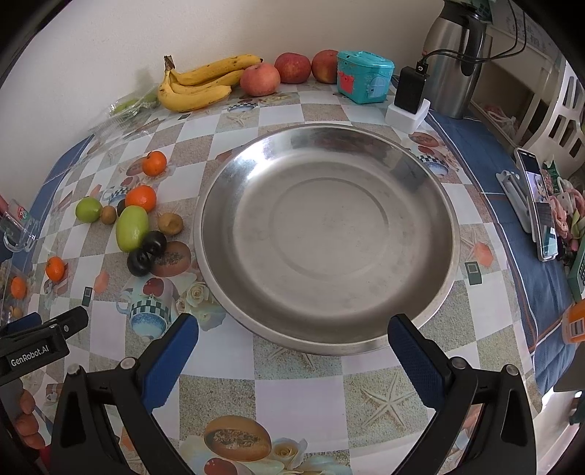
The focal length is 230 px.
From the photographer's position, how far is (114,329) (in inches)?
6.56

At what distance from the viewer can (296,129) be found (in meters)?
0.22

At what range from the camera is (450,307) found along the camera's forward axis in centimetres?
16.0

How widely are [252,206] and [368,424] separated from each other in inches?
8.67

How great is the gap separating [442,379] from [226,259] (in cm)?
16.9

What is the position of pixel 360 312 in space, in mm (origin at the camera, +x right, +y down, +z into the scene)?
(54, 49, 166)

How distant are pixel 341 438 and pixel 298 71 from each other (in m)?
0.53

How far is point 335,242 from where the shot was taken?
0.20m

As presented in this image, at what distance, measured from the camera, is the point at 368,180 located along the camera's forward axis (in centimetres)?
22.5

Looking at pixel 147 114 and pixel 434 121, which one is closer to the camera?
pixel 434 121

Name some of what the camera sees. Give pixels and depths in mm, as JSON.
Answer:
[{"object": "bananas", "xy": [199, 82], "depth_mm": 335}, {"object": "orange", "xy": [140, 197], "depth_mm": 205}, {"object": "small brown fruit", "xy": [170, 223], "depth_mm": 196}, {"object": "steel plate", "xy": [435, 204], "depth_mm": 182}, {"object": "long green mango", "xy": [131, 228], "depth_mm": 181}]

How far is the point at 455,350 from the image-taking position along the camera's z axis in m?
0.14

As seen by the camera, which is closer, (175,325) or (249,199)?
(175,325)

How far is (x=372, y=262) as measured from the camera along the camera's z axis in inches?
7.32

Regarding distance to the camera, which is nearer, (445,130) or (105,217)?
(105,217)

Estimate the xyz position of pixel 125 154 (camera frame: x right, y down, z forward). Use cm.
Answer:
(-30.3, -17.6, 29.8)

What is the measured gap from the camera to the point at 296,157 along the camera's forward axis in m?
0.24

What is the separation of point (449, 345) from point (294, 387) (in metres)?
0.14
